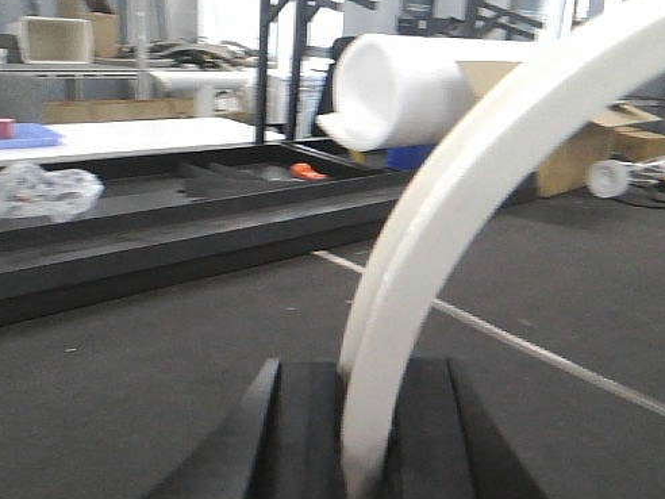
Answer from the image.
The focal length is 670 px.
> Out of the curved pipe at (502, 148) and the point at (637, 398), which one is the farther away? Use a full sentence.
Out of the curved pipe at (502, 148) and the point at (637, 398), the one further from the camera is the point at (637, 398).
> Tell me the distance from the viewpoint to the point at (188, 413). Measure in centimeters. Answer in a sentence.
The camera's distance to the point at (188, 413) comes out to 76.7cm.
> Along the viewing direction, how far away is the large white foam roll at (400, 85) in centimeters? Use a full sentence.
The camera is separated from the large white foam roll at (400, 85) by 163.1cm.
